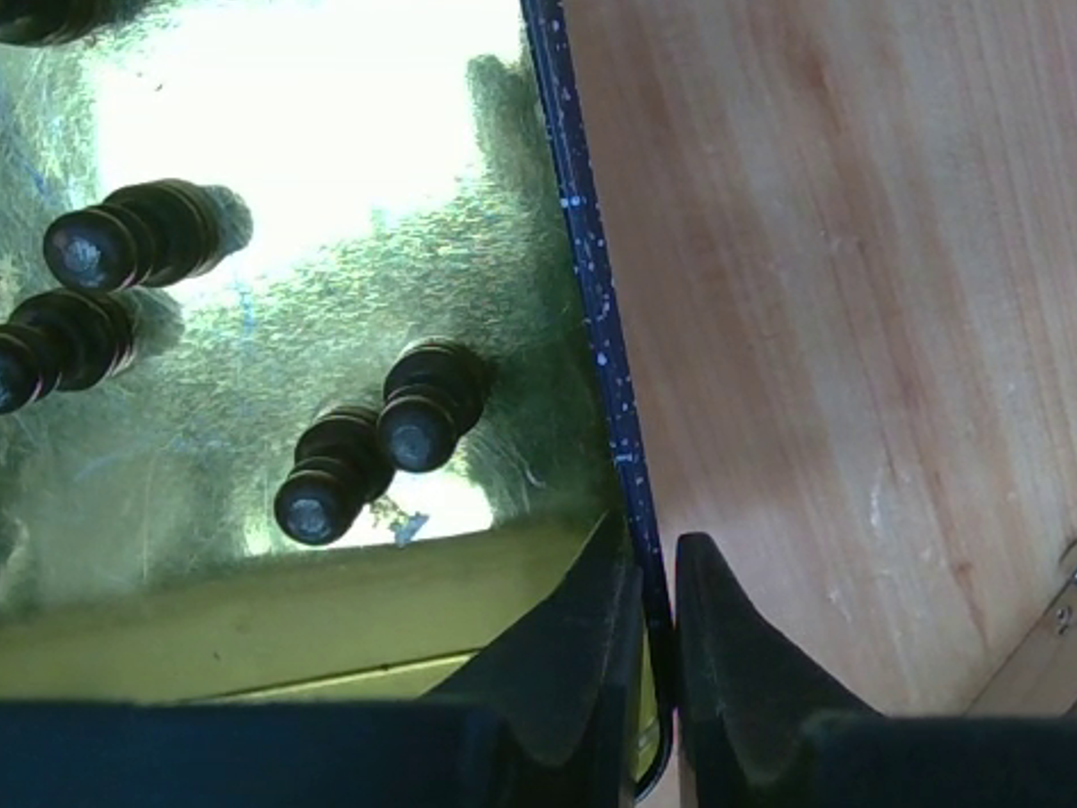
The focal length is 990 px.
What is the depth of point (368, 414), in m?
0.165
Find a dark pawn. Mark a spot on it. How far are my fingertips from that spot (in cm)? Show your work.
Where the fingertips would meet: at (658, 548), depth ≈ 14.9 cm
Dark pawn: at (58, 348), depth ≈ 15.1 cm
Forward = object depth - fingertip depth = 15.1 - 14.9 = 0.2 cm
Right of the fingertips ≈ -9.3 cm
Down from the fingertips ≈ -3.0 cm
Distance = sqrt(forward^2 + right^2 + down^2) = sqrt(0.2^2 + (-9.3)^2 + (-3.0)^2) = 9.8 cm
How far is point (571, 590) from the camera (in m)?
0.112
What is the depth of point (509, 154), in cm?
15.4
